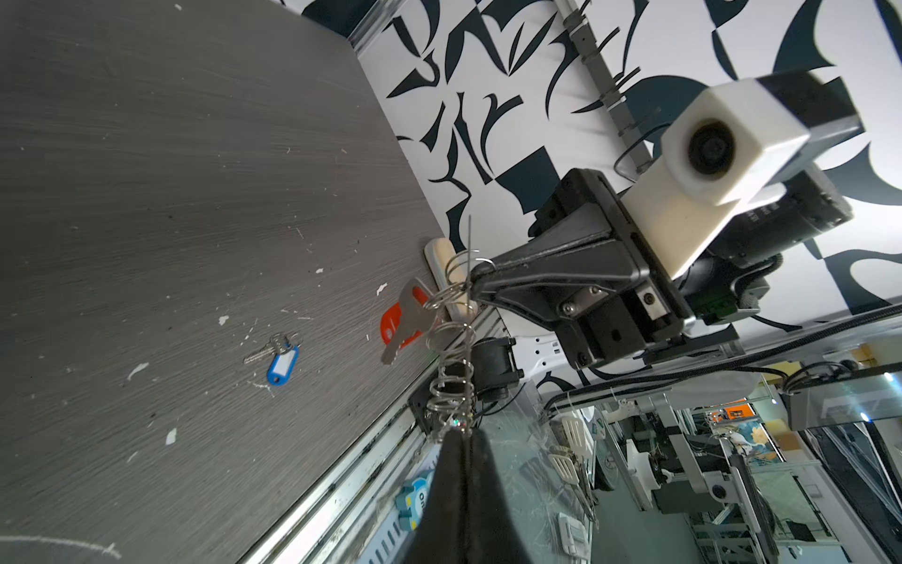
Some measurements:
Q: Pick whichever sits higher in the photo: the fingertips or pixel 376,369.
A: Pixel 376,369.
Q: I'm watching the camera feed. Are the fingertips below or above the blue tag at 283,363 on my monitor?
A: Below.
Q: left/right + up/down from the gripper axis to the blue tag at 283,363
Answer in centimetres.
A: Left 20.2 cm, then down 16.3 cm.
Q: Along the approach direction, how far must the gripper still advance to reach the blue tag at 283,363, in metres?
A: 0.218 m.
